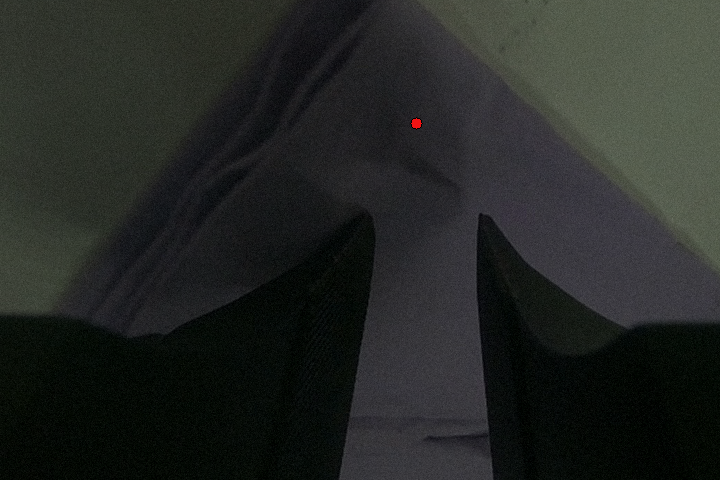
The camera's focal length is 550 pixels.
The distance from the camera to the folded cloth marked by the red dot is 0.144 m.
